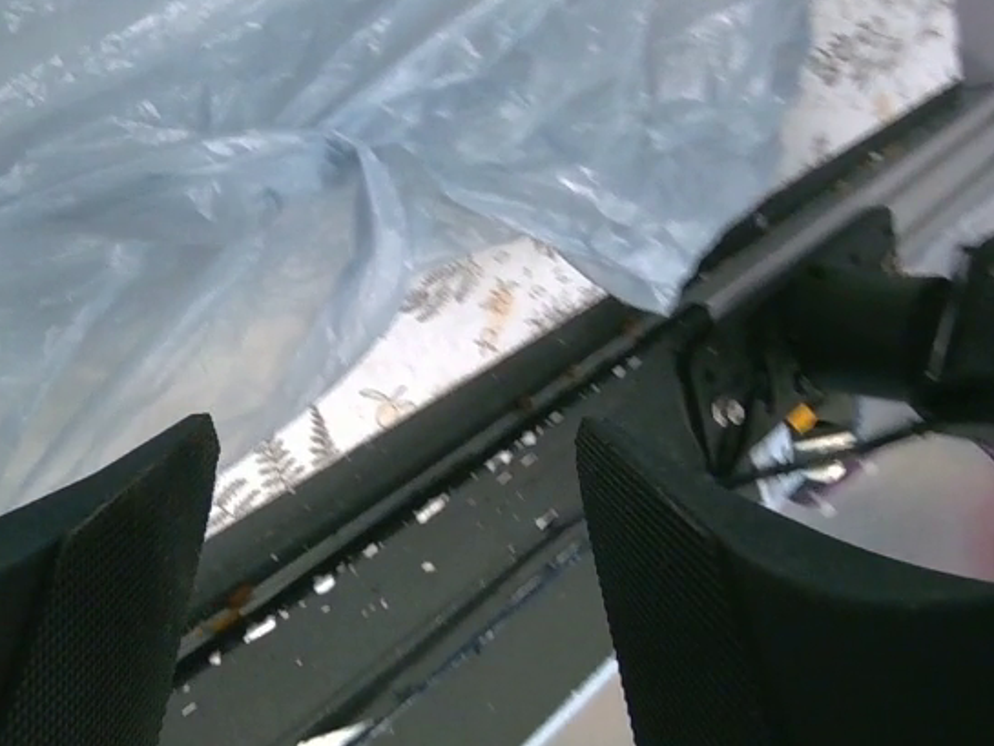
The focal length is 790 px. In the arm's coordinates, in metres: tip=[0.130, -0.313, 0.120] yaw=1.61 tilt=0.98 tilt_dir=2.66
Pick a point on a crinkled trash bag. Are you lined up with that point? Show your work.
Crinkled trash bag: at (75, 134)
Going straight down, the gripper lands at: (190, 366)
Gap right in the picture: about -0.030 m
Gap up in the picture: about 0.066 m
Picture right, in the arm's axes = (cos(yaw), sin(yaw)) = (cos(1.61), sin(1.61)) = (-0.039, 0.999)
Picture up, in the arm's axes = (-sin(yaw), cos(yaw)) = (-0.999, -0.039)
Move = gap right * picture right + gap up * picture up = -0.030 * (-0.039, 0.999) + 0.066 * (-0.999, -0.039) = (-0.065, -0.033) m
New position = tip + move = (0.130, -0.313) + (-0.065, -0.033) = (0.065, -0.346) m
Distance to move = sqrt((-0.065)^2 + (-0.033)^2) = 0.073 m
Lined up (within 0.02 m)? 0.073 >= 0.02, so no
